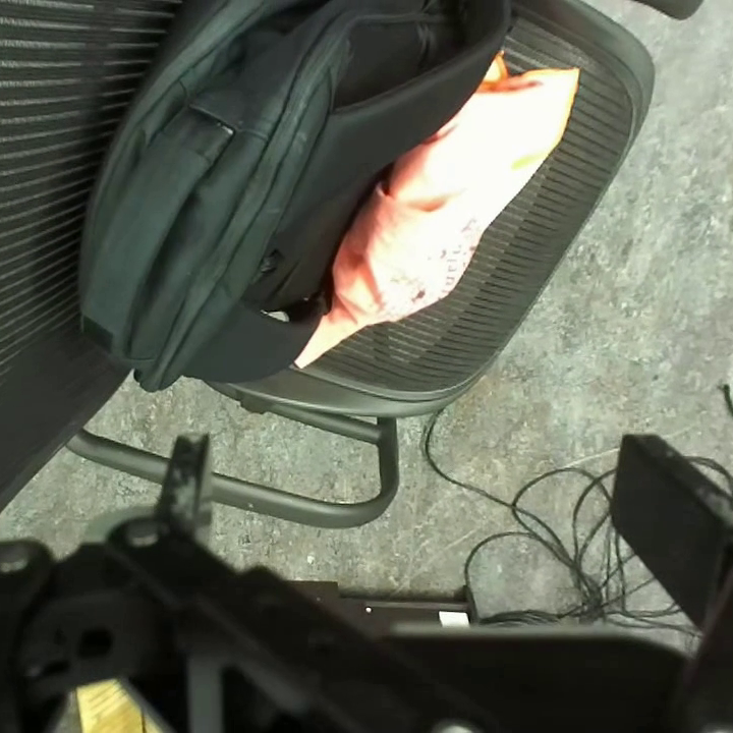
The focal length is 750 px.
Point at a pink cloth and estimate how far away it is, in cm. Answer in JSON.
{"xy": [456, 179], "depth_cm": 62.8}
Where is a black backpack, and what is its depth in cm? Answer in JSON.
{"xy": [297, 88], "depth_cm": 38.2}
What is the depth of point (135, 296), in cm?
41.4
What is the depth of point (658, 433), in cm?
149.4
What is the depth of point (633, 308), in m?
1.364
